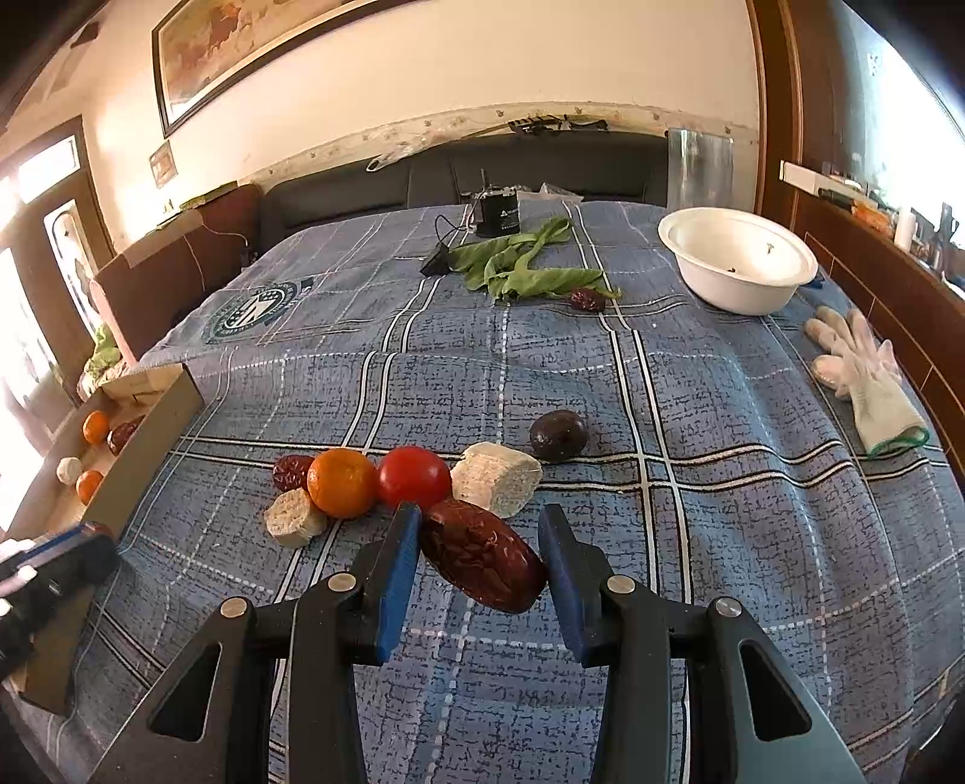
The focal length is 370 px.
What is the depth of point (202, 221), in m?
1.14
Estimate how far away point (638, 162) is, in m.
0.91
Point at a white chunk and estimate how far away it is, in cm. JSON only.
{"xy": [494, 477], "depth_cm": 13.9}
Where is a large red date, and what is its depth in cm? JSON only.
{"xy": [464, 540], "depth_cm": 10.7}
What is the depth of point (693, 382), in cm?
18.2
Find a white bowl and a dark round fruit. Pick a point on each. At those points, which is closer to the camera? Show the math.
White bowl: pixel (742, 262), depth ≈ 26.8 cm
Dark round fruit: pixel (558, 436), depth ≈ 16.4 cm
Depths: 16.4 < 26.8
Closer: dark round fruit
